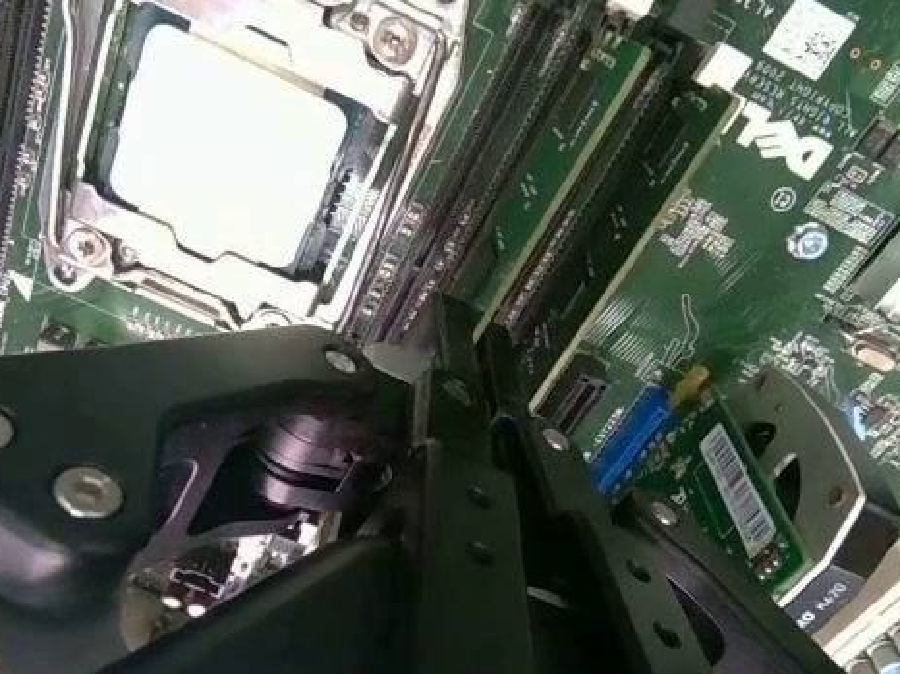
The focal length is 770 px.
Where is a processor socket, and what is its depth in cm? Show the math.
Position in the image: (269, 95)
Endpoints: (82, 103), (423, 157)
Size in the image = sqrt((423 - 82)^2 + (157 - 103)^2) = 345 px
True size: about 7.2 cm
Distance = focal length * true size / size in the image = 770 * 7.2 / 345 = 16.1 cm
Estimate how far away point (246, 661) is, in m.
0.068
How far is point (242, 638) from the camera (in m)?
0.070
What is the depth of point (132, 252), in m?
0.175
